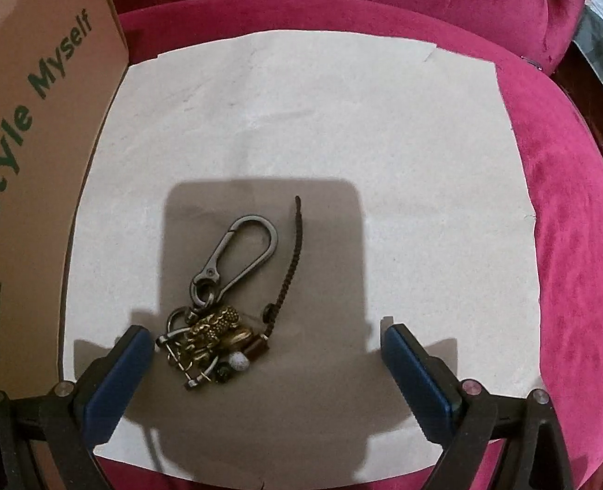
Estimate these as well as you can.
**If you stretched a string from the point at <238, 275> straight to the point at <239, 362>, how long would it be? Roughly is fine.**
Around 34 mm

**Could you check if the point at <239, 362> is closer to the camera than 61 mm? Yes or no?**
No

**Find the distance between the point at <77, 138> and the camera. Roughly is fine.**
Around 106 mm

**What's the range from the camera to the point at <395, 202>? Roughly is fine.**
Around 132 mm

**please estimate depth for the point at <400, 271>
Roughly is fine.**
Around 122 mm

